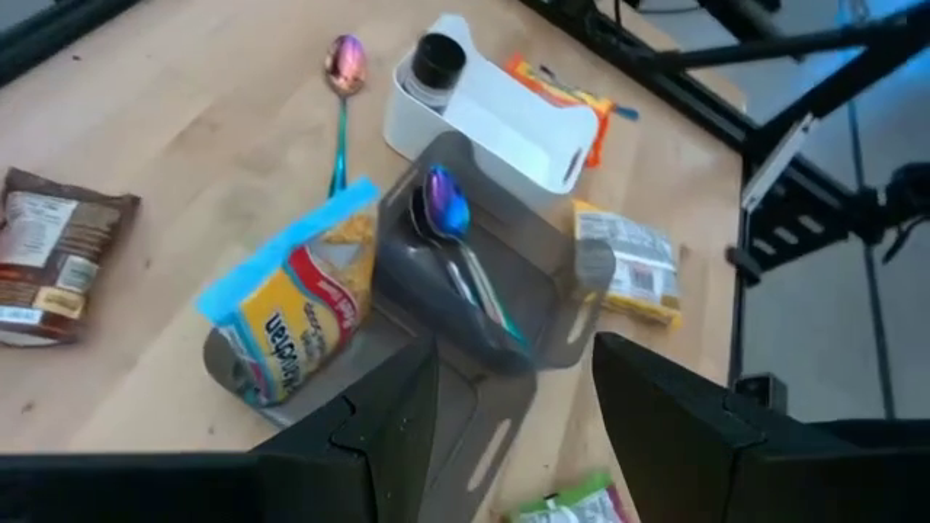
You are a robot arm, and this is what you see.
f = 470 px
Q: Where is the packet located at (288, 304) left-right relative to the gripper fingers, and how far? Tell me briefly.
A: Maybe 4.4 inches left.
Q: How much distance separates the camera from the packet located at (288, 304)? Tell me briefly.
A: I'd say 10.5 inches.
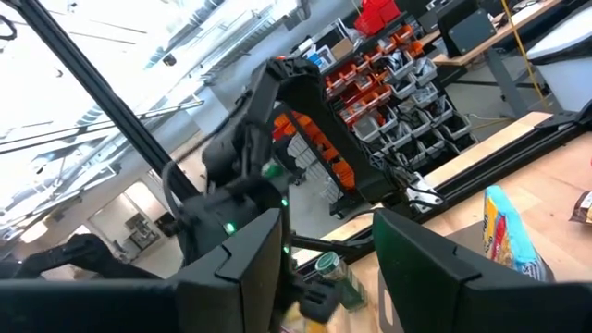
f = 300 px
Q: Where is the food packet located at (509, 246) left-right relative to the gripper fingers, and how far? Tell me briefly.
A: Maybe 7.8 inches right.
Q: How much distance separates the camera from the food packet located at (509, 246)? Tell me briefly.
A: I'd say 11.4 inches.
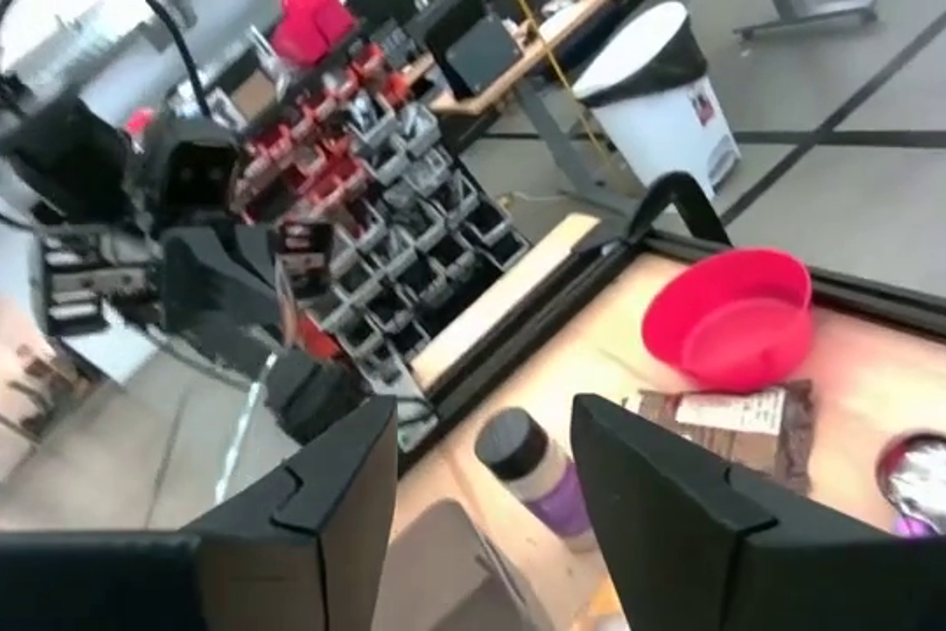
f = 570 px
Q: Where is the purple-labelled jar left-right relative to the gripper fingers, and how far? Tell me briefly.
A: Maybe 1.9 inches right.
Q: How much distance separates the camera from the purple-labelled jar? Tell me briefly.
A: I'd say 13.8 inches.
